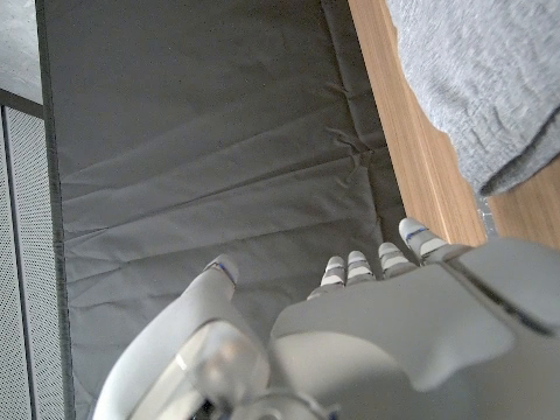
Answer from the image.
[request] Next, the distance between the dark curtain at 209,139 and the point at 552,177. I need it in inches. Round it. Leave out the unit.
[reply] 21
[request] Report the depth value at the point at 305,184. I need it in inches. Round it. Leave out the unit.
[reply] 20
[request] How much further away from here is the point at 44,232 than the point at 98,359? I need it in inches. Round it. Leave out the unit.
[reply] 28
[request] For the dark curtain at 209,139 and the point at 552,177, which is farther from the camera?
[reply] dark curtain at 209,139
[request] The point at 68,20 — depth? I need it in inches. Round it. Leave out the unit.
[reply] 29
